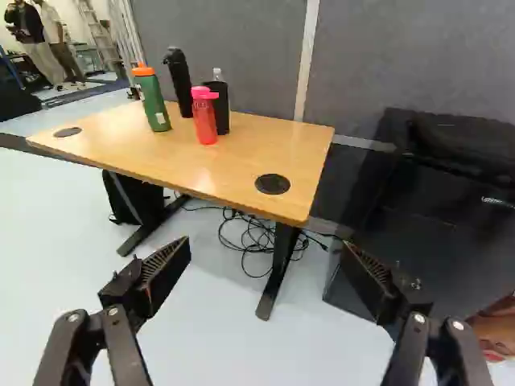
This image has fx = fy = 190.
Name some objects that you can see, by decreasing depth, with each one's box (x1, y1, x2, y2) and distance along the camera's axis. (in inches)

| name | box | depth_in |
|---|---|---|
| ladder | [75, 0, 121, 71] | 207.7 |
| black cable | [182, 205, 328, 278] | 47.3 |
| black bag | [102, 170, 165, 225] | 43.1 |
| clear plastic bottle | [213, 68, 225, 82] | 28.9 |
| black water bottle | [163, 47, 193, 118] | 28.8 |
| black cup | [203, 80, 230, 135] | 26.8 |
| green water bottle | [132, 64, 171, 132] | 25.4 |
| red water bottle | [192, 86, 219, 145] | 24.3 |

